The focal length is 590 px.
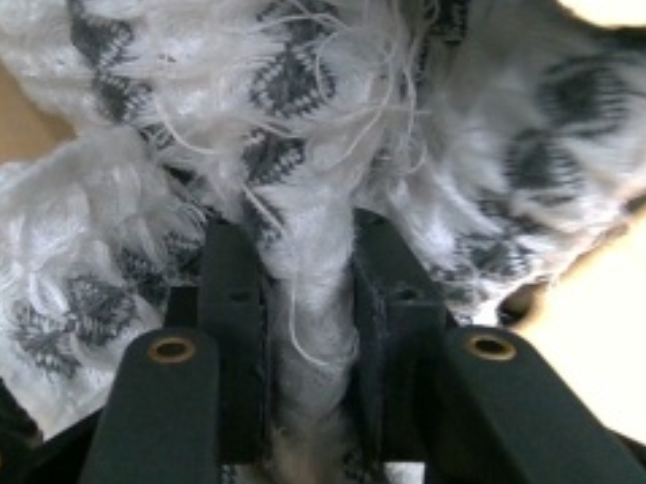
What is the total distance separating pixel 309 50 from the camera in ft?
0.274

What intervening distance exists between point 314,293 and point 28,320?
0.141 feet

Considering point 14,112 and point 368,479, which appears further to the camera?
point 14,112

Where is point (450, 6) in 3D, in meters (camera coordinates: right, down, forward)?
(0.019, -0.036, 0.090)

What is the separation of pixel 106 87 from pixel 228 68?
0.020 meters

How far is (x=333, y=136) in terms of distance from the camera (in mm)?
85

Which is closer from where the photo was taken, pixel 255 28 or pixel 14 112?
pixel 255 28

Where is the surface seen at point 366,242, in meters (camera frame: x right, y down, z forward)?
(0.006, 0.000, 0.087)

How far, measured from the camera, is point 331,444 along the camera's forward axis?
85 millimetres

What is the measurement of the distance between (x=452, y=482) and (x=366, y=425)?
0.015 meters

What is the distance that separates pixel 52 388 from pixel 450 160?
0.069 meters

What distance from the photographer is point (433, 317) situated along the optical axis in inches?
2.99

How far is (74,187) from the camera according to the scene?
3.43 inches

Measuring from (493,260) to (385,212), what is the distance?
0.018 m

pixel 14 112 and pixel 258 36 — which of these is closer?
pixel 258 36

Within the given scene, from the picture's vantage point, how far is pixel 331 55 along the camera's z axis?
8.4 cm

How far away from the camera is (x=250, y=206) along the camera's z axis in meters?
0.086

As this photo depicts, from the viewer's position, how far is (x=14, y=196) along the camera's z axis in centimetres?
8.5

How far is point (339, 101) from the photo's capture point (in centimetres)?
8.4

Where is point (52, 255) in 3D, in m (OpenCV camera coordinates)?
(-0.041, 0.002, 0.085)
